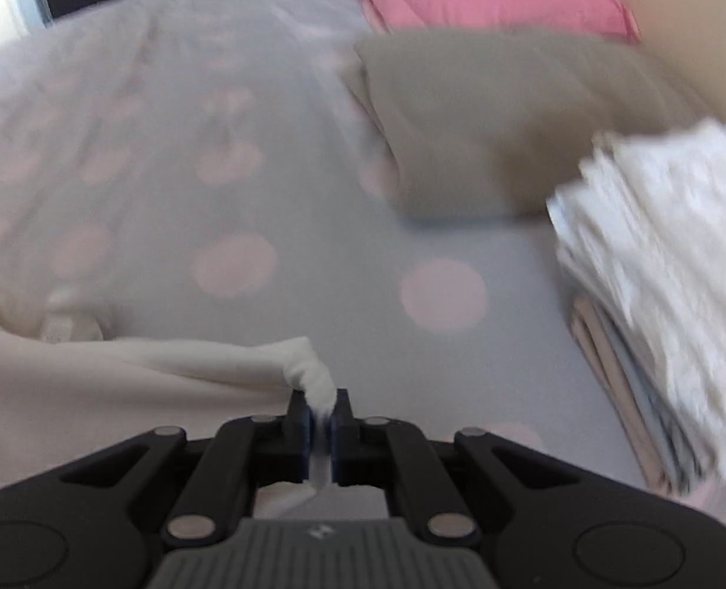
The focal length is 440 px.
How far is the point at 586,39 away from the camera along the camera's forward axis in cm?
52.8

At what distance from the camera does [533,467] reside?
0.077m

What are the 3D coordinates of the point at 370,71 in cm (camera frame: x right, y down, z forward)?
(1.3, -25.9, 46.9)

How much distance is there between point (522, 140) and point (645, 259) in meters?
0.217

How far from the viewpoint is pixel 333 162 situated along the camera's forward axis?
0.464 metres

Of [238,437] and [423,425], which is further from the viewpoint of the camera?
[423,425]

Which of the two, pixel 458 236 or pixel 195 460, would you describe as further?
pixel 458 236

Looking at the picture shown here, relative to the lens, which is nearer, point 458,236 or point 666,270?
point 666,270

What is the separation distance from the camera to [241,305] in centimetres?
34.9

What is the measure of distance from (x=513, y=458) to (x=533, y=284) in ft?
1.031

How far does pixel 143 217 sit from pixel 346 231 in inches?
8.34

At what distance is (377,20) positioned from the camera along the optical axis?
2.392ft

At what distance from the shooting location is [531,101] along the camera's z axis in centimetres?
43.7

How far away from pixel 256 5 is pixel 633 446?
1.058 m

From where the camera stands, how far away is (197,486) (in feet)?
0.214

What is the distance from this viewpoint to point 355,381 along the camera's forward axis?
31.3 centimetres

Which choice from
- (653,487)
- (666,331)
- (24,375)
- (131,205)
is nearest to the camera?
(24,375)

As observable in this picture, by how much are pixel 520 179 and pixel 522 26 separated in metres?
0.371

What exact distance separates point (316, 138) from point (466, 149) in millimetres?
182

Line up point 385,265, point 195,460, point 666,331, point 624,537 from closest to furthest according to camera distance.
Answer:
point 624,537 → point 195,460 → point 666,331 → point 385,265

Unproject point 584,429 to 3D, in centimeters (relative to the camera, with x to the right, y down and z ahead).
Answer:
(16.7, 9.9, 29.2)

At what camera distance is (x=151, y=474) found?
6.6 centimetres

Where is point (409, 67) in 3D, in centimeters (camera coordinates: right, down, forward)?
(5.7, -25.9, 45.9)
